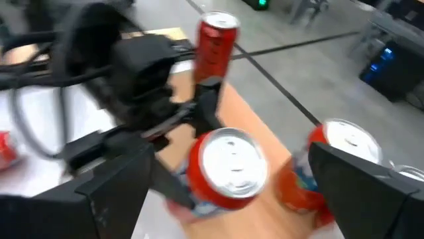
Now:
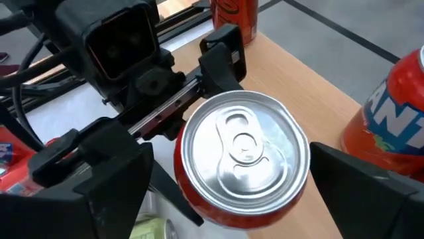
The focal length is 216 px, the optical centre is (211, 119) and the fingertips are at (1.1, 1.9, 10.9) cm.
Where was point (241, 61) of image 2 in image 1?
[216, 102]
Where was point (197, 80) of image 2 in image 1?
[187, 111]
